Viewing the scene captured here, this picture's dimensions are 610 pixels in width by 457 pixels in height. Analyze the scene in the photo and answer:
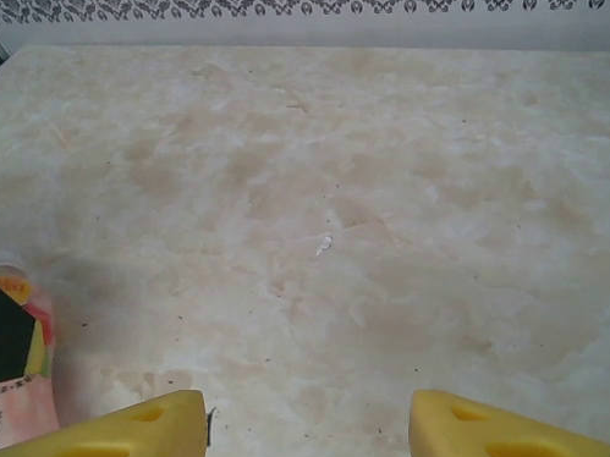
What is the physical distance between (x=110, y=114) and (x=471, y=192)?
425 mm

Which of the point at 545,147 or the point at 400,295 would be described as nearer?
the point at 400,295

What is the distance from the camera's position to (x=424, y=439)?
8.3 centimetres

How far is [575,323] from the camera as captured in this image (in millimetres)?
312

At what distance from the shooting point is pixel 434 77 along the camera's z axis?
500 millimetres

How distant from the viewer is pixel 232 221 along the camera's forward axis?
16.83 inches

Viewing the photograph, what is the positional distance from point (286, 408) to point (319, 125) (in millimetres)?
283

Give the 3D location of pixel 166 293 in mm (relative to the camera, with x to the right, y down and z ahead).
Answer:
(-113, 53, 392)

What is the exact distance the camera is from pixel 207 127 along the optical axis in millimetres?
522

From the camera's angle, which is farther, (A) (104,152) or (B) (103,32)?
(B) (103,32)

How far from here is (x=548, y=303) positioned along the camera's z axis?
324 mm

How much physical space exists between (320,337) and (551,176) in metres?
0.231

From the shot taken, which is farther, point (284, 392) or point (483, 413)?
point (284, 392)

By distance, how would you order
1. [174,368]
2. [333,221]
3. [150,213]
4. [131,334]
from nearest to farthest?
[174,368]
[131,334]
[333,221]
[150,213]

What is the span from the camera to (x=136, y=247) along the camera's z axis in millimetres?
431

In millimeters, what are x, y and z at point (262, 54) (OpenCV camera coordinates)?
(-53, -215, 593)

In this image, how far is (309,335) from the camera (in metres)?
0.344

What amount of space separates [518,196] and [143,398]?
32.5cm

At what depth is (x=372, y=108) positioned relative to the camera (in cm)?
48.9

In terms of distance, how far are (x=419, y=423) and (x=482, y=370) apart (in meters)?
0.245

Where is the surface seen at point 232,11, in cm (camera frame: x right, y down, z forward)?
(-8.8, -26.6, 58.9)

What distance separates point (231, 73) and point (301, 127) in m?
0.147

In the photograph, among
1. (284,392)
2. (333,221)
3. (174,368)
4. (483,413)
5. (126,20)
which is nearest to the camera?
(483,413)
